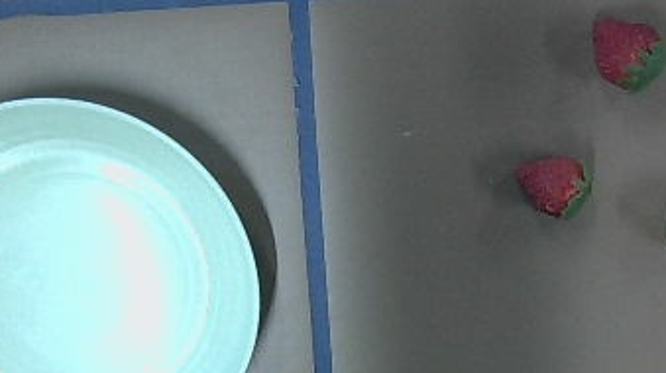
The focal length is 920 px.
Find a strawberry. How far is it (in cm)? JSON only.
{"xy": [631, 53], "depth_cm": 42.4}
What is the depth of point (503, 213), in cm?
47.4
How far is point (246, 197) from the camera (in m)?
0.472
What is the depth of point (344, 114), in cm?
46.0
